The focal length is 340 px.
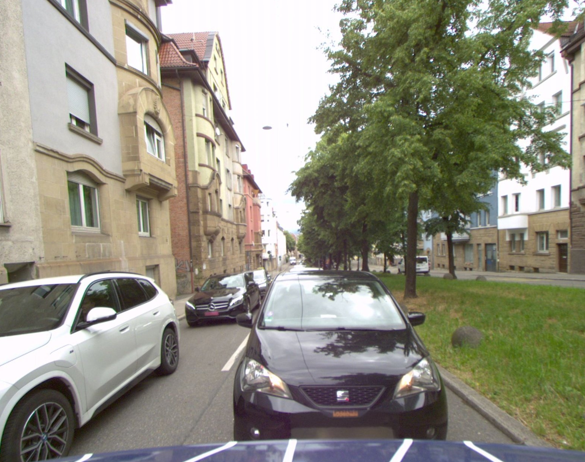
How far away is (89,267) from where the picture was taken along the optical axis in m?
10.5

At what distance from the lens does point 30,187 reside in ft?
28.4

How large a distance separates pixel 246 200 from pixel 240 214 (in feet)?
9.76

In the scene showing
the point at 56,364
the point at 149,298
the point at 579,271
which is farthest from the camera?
the point at 579,271

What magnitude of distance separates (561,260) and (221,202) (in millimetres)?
25042

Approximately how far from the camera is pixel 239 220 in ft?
117

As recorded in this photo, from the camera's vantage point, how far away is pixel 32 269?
8.40 m

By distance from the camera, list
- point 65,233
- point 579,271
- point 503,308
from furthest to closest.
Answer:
point 579,271 > point 65,233 > point 503,308

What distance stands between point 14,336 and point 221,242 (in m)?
24.2

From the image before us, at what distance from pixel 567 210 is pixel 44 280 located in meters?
29.5

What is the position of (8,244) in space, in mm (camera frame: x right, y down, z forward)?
(-6483, 332, 7775)

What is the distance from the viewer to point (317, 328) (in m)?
4.64

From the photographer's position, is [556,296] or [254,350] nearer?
[254,350]

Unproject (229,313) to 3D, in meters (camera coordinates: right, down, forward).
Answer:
(-1.73, 2.25, 9.04)

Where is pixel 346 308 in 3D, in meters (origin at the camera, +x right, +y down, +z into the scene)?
(0.63, 0.94, 3.99)

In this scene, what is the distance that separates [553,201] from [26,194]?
99.7 feet

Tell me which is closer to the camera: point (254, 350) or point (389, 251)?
point (254, 350)

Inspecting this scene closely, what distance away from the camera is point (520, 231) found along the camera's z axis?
28.8m

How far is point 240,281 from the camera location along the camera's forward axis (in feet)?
36.8

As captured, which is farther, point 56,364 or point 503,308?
point 503,308

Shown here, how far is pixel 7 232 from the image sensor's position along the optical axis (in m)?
7.72

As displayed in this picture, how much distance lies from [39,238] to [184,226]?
13831mm

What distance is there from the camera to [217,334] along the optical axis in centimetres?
861
